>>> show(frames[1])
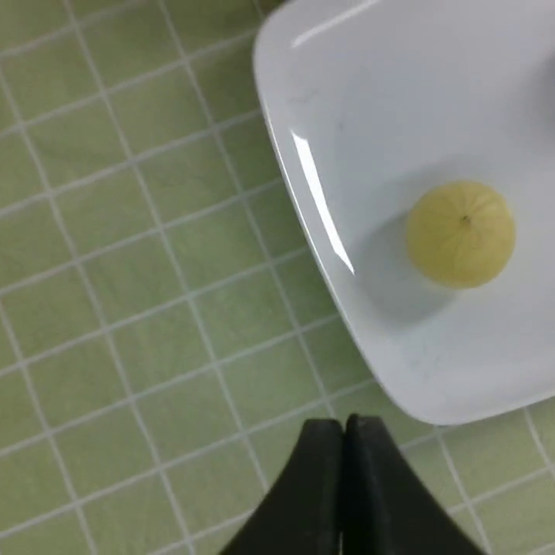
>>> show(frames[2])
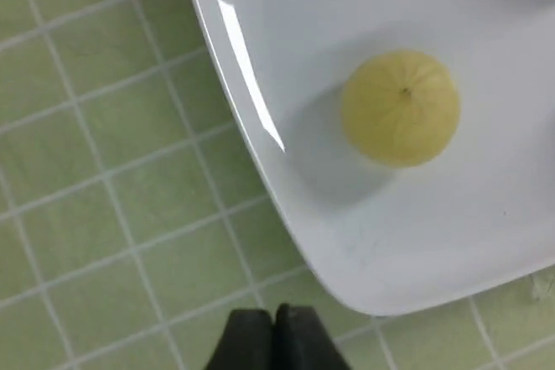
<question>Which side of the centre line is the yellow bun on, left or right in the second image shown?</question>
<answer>right</answer>
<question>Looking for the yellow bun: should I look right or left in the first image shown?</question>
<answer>right</answer>
